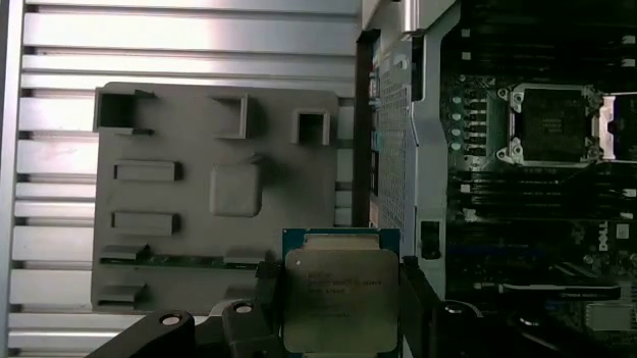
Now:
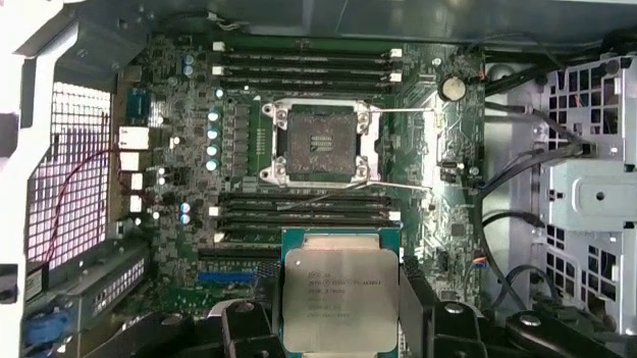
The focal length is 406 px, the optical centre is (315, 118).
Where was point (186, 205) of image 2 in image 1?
hidden
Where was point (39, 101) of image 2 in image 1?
[428, 76]
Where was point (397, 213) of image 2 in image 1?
[633, 190]
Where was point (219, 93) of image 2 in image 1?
[462, 77]
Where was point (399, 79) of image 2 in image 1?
[632, 64]
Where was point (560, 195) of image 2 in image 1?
out of view
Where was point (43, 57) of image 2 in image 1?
[429, 35]
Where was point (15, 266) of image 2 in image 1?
[437, 224]
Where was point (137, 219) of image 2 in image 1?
hidden
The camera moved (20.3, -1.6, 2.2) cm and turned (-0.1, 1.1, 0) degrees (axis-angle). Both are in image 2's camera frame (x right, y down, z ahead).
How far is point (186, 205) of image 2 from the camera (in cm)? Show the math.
Same point in image 1: hidden, so can't triangulate
Depth by eye: about 33.3 cm
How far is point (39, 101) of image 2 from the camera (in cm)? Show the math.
Same point in image 1: (428, 76)
Lens distortion: small
With the camera's turn undone = (428, 76) rotated by (0.1, -1.1, 0) degrees = (420, 76)
Shift in x = 420 - 39 = 381 px
Pixels from centre = 420 - 315 = 105 px
Depth = (focal length * move right - pixels from centre * move ahead) / shift = (406 * 20.3 - 105 * 2.2) / 381 = (8241.8 - 231) / 381 = 8010.8 / 381 = 21.0 cm
